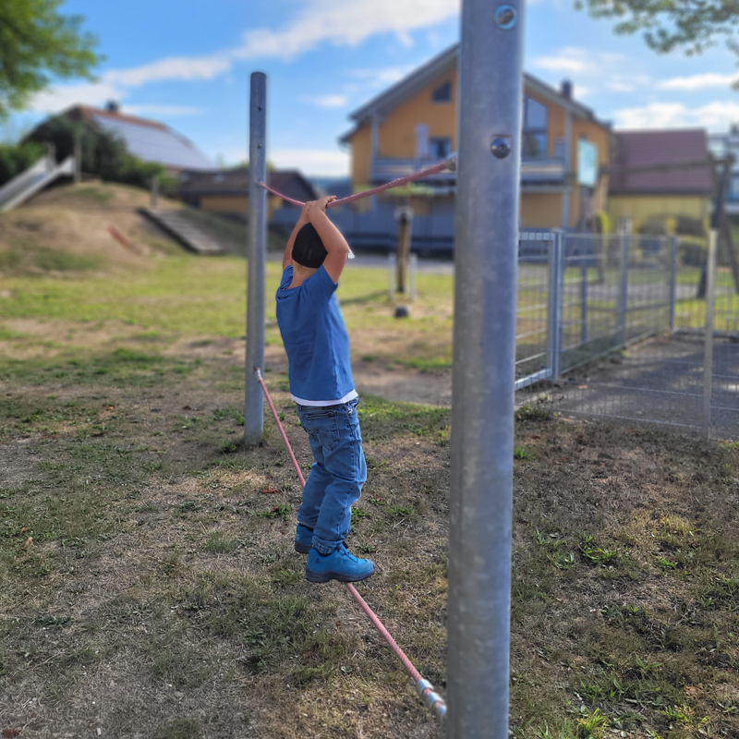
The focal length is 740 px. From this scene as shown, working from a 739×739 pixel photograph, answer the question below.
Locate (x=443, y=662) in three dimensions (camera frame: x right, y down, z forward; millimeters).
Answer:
(303, 1195, 3008)

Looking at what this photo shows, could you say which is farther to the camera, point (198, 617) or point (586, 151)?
point (586, 151)

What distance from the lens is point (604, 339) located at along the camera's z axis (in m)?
9.90

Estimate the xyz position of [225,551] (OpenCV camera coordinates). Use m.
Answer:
(-0.76, 0.97, 3.91)

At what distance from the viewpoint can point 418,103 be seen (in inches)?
1387

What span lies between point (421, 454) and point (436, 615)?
2128 mm

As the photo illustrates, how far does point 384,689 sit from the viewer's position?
286 centimetres

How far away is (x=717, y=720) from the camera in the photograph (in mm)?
2729

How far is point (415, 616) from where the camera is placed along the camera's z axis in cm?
335

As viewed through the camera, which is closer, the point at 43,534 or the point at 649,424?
the point at 43,534

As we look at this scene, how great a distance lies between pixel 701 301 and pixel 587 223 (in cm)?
730

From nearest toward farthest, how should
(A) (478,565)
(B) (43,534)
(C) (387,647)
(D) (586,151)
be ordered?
1. (A) (478,565)
2. (C) (387,647)
3. (B) (43,534)
4. (D) (586,151)

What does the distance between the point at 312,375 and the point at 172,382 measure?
15.2 feet

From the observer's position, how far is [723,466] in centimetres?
521

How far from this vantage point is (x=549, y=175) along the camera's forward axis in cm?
3212

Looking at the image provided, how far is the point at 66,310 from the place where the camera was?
1253 centimetres

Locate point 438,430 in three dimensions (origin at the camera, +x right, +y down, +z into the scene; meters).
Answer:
(0.56, 0.50, 5.98)

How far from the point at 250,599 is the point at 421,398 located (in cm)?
426

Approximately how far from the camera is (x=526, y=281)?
7.84m

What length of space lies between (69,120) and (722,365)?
33.8 m

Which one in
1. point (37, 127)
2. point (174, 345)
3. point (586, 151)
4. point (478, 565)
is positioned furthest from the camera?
point (37, 127)

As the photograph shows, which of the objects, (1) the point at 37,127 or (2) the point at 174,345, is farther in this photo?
(1) the point at 37,127

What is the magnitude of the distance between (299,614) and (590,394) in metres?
4.84
